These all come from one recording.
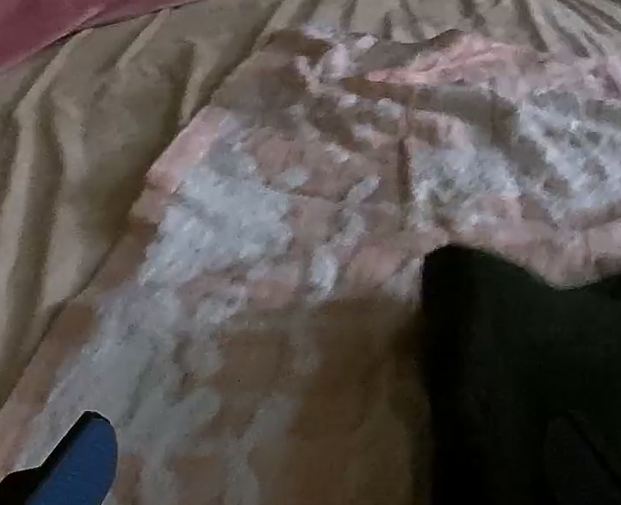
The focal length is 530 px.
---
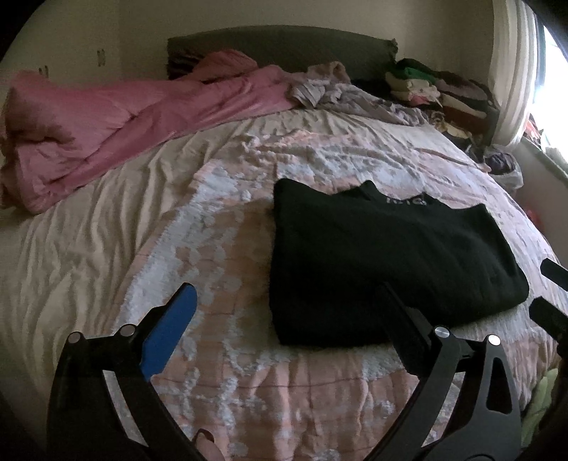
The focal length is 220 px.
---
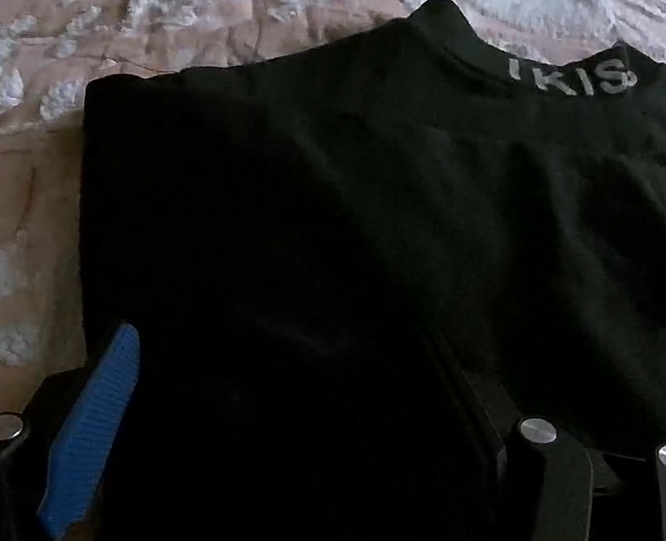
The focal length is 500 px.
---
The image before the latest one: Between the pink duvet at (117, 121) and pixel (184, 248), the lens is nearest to pixel (184, 248).
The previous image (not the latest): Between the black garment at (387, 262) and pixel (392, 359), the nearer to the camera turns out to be pixel (392, 359).
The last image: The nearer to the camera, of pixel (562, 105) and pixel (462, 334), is pixel (462, 334).
